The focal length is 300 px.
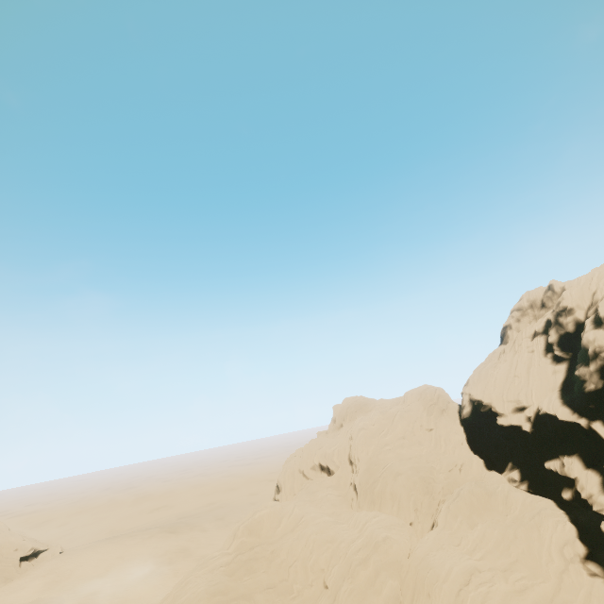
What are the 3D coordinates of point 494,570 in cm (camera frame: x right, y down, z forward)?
(2002, 2785, 3133)

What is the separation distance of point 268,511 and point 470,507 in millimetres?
26537

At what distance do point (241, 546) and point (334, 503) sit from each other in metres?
15.3

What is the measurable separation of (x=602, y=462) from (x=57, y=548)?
93.8 metres

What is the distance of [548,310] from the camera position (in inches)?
1911

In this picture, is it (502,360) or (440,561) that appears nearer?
(440,561)

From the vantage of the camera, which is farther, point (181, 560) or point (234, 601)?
point (181, 560)

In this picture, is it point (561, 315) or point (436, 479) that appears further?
point (436, 479)

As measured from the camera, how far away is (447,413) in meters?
55.7

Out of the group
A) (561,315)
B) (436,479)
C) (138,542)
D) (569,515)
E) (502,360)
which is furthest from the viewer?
(138,542)

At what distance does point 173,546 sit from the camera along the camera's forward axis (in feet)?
209

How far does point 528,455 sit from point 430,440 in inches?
586

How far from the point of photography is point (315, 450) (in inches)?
2295

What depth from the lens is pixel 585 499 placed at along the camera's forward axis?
108 ft

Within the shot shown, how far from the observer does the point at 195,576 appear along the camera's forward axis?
3575 cm

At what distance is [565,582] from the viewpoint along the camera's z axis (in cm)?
3078

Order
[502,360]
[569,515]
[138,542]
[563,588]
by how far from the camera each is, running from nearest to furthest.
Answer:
[563,588], [569,515], [502,360], [138,542]

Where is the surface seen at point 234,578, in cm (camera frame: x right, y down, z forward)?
(-783, 3205, 3506)

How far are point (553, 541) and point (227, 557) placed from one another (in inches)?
1477

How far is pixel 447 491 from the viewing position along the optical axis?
46188mm

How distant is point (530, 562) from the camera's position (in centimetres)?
3231

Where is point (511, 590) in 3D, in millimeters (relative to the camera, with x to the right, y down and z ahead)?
(20668, 28506, 29859)

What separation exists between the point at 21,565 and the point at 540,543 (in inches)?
3315
